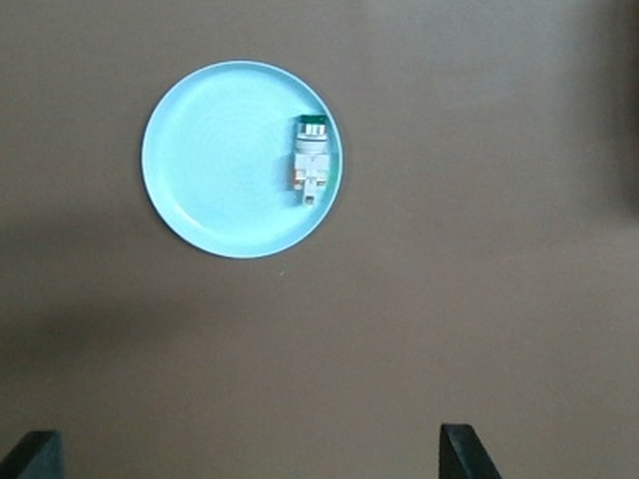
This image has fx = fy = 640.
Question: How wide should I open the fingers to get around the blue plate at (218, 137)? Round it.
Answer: Roughly 19 cm

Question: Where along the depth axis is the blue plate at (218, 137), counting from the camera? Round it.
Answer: Roughly 60 cm

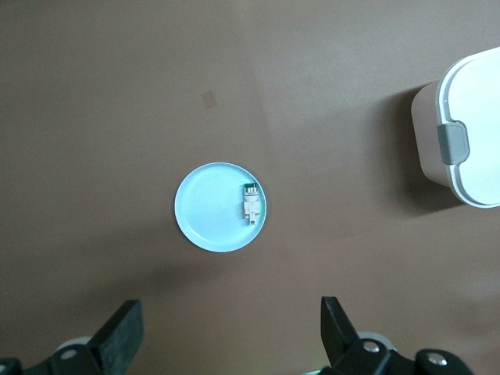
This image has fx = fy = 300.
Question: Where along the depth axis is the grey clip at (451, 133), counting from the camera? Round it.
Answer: Roughly 45 cm

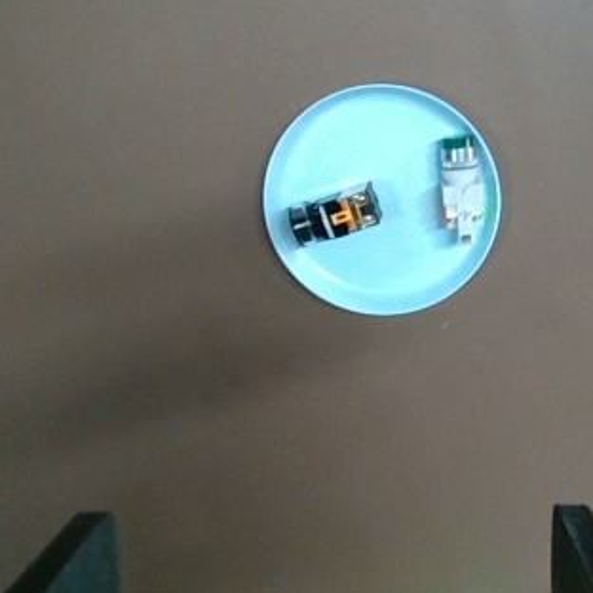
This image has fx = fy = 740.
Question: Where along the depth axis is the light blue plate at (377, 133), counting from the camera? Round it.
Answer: Roughly 57 cm

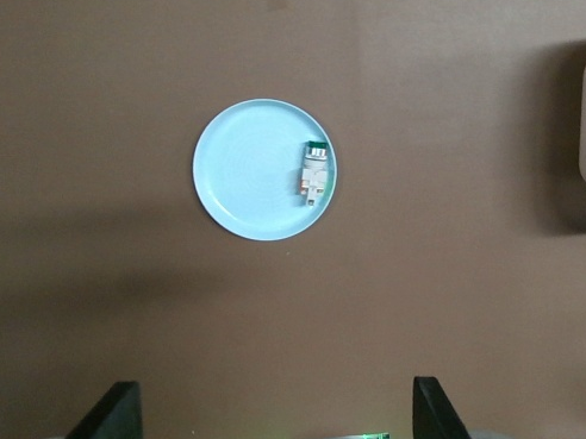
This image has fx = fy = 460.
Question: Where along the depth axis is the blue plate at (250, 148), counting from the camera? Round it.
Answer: Roughly 60 cm

